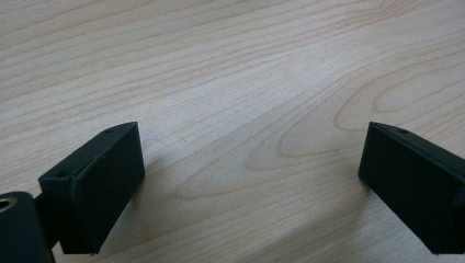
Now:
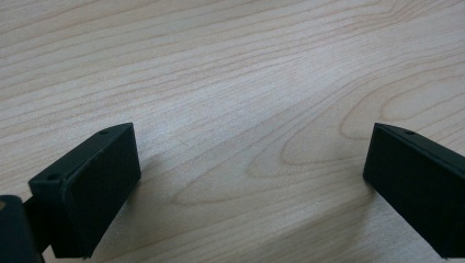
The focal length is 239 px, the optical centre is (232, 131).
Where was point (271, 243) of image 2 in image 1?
[271, 233]
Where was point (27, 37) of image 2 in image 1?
[25, 40]
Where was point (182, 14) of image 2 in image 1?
[178, 14]
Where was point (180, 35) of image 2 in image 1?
[176, 34]
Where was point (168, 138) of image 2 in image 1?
[167, 134]
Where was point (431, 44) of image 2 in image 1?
[421, 37]
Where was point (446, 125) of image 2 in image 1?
[438, 115]
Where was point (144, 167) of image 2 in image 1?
[145, 163]
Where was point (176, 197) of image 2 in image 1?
[176, 192]
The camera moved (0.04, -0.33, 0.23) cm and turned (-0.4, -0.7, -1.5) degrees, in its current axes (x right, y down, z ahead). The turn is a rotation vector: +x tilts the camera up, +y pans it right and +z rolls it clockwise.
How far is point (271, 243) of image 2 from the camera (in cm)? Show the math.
Same point in image 1: (271, 233)
Lens distortion: small
Without the rotation = (271, 233) rotated by (0.4, 0.7, 1.5) degrees = (271, 232)
Parallax in y = 232 − 243 = -11 px
Pixels from centre = 232 − 131 = 101 px
Depth = (focal length × move down − pixels from centre × move ahead) / parallax = (239 × (-0.33) − 101 × 0.23) / (-11) = (-78.87 − 23.23) / (-11) = -102.1 / (-11) = 9.3 cm
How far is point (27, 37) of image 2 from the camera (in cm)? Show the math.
Same point in image 1: (25, 40)
Lens distortion: small
Without the rotation = (25, 40) rotated by (0.4, 0.7, 1.5) degrees = (32, 34)
Parallax in x = 32 − 27 = 5 px, too small to triangulate
Depth ≈ 13.6 cm
